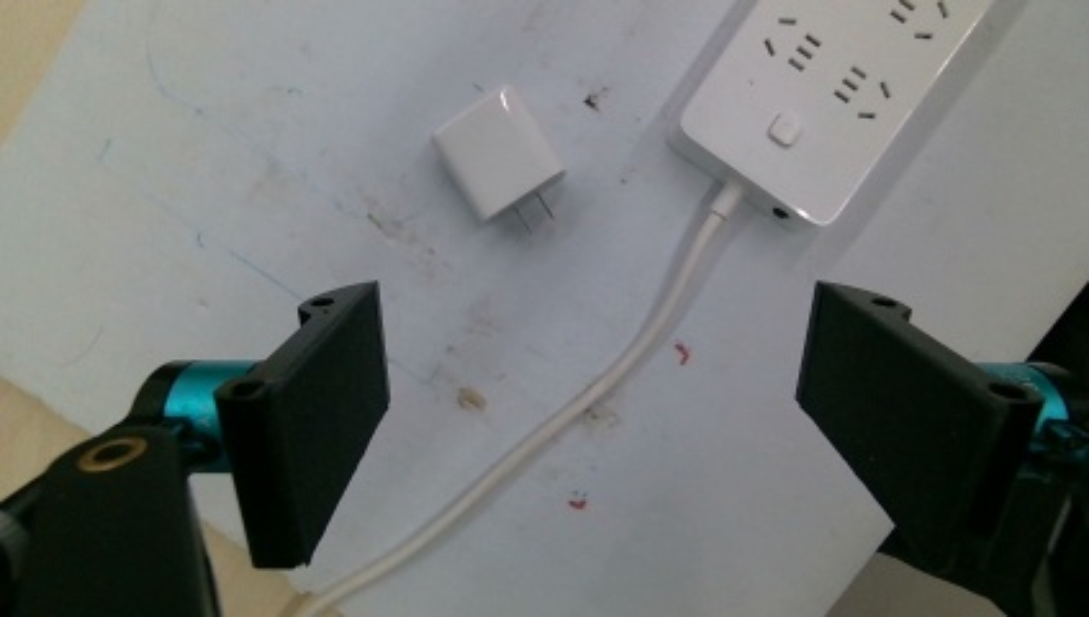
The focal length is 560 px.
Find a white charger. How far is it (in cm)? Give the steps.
Pixel: (496, 155)
Opposite edges: (470, 109), (523, 197)
Size in pixels = √((523 - 470)² + (197 - 109)²) = 103 px
Actual size ≈ 4.8 cm
Distance = focal length × actual size / size in pixels = 560 × 4.8 / 103 = 26.1 cm
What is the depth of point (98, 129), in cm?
28.8
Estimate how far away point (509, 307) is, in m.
0.29
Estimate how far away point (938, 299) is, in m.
0.28
